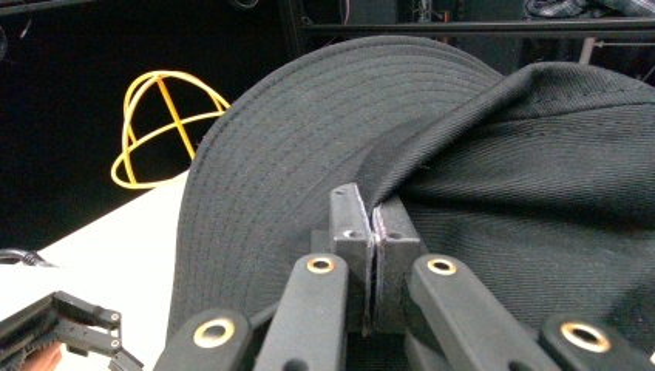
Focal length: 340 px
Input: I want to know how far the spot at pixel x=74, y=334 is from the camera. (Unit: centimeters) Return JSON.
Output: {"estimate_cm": 26}
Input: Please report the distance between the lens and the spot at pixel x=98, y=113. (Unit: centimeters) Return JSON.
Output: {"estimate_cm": 105}
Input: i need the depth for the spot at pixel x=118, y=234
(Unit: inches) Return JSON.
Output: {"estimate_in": 22}
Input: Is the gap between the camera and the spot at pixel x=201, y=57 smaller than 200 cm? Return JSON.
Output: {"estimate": true}
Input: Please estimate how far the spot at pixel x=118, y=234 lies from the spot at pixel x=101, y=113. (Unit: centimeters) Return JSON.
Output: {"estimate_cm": 70}
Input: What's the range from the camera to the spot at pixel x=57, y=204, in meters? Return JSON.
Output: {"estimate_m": 1.04}
